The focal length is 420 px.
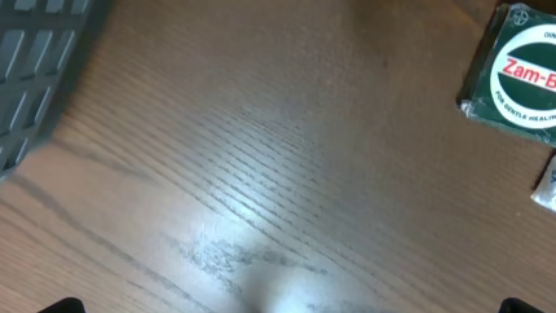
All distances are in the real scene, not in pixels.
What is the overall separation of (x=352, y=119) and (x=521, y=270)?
15.5 cm

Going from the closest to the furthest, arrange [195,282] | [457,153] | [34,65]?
1. [34,65]
2. [457,153]
3. [195,282]

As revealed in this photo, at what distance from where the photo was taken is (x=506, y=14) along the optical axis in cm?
22.7

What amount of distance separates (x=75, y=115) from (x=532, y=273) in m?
0.34

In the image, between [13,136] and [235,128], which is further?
[235,128]

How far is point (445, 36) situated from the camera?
0.25 metres

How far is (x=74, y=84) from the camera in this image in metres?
0.30

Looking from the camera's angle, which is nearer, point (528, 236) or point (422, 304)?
point (528, 236)

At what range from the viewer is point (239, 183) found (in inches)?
11.59

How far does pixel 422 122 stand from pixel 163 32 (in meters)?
0.18

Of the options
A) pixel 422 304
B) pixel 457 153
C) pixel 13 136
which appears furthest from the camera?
pixel 422 304

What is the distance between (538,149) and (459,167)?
4.8cm

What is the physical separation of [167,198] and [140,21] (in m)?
0.12

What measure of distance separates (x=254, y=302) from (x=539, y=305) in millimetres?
202

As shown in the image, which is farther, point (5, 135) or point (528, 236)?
point (528, 236)

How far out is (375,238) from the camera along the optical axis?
0.944ft

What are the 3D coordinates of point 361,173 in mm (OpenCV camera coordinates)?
(56, 12, 280)

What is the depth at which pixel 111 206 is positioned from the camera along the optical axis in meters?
0.31

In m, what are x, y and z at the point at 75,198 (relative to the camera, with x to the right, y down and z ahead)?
(-0.153, 0.032, 0.317)

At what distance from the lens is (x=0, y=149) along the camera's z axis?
0.24 metres

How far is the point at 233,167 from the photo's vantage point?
0.29 meters

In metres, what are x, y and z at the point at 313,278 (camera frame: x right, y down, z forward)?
(0.026, 0.089, 0.301)

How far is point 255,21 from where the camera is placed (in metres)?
0.27
